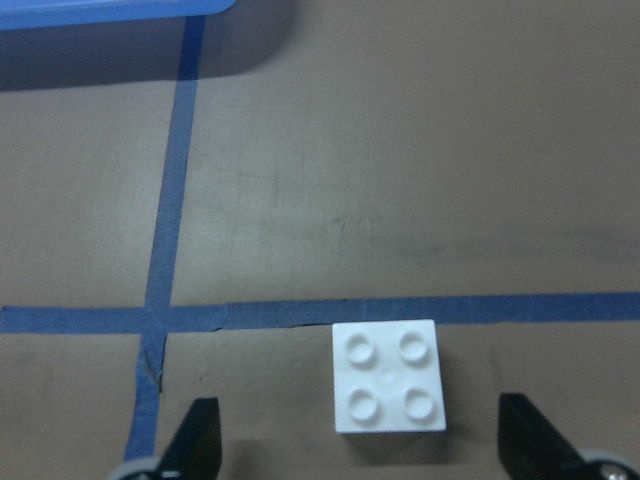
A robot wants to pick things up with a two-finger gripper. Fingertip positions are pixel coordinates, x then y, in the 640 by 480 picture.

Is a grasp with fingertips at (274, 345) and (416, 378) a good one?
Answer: No

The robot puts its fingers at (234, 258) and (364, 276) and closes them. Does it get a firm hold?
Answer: No

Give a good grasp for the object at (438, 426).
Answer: [[301, 380], [470, 376]]

